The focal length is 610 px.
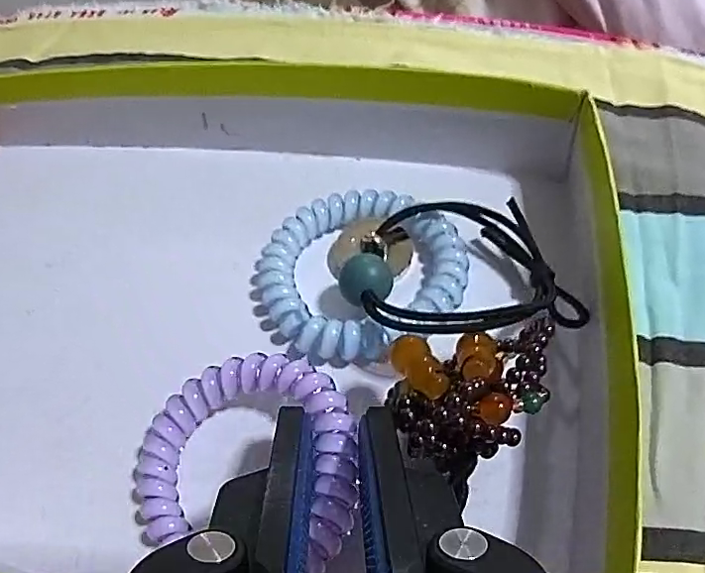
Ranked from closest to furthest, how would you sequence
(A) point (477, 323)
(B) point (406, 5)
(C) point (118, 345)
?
1. (A) point (477, 323)
2. (C) point (118, 345)
3. (B) point (406, 5)

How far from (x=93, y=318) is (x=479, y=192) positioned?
0.118m

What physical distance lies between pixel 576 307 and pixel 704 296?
0.149 feet

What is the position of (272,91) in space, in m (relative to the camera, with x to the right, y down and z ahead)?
(-0.025, -0.060, 0.181)

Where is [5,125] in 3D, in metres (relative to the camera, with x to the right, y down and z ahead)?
(-0.136, -0.063, 0.206)

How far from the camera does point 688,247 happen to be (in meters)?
0.161

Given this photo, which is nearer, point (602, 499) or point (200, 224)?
point (602, 499)

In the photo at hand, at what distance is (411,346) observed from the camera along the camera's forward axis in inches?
4.88

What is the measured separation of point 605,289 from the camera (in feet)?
0.425

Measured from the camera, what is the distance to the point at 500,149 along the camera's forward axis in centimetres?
17.8

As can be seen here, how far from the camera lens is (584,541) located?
106mm

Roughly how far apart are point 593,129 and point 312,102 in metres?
0.084

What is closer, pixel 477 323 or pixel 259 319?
pixel 477 323

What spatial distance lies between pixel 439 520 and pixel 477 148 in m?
0.125

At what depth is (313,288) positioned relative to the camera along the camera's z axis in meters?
0.161

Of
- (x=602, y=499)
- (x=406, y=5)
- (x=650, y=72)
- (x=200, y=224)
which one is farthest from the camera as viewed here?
(x=406, y=5)

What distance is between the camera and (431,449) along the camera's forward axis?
11.7cm

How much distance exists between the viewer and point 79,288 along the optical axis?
0.550 feet

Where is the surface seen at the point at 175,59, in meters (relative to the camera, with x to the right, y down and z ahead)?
(-0.075, -0.097, 0.240)

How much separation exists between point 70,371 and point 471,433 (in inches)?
4.13

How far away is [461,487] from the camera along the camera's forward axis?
4.61 inches
